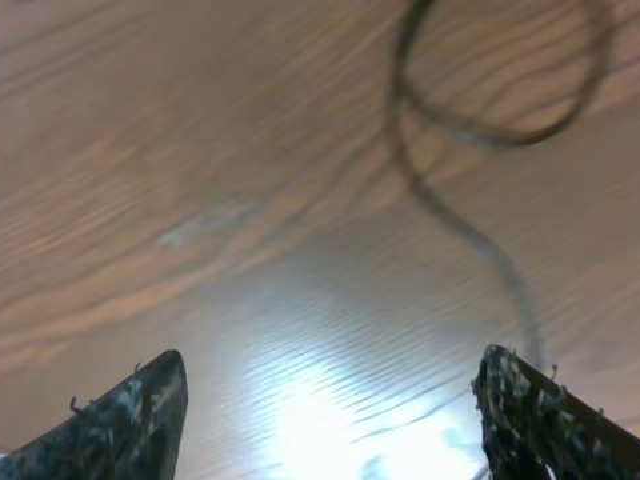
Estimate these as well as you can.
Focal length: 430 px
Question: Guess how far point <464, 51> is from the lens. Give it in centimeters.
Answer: 30.1

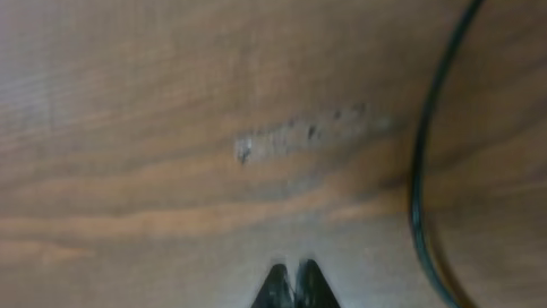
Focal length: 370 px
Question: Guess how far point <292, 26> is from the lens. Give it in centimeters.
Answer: 20.4

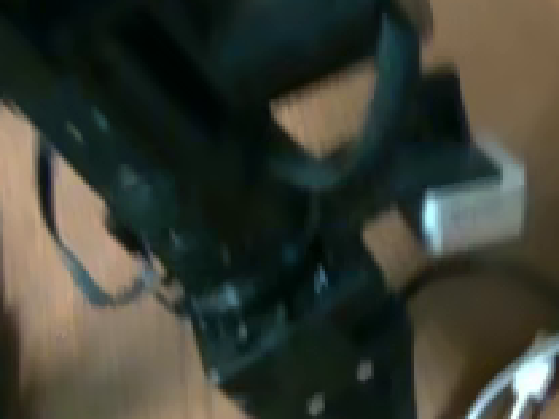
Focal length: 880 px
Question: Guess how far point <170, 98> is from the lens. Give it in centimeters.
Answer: 25.8

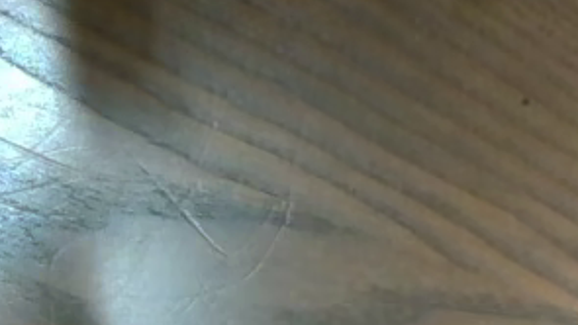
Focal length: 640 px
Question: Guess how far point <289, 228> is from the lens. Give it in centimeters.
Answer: 16.2

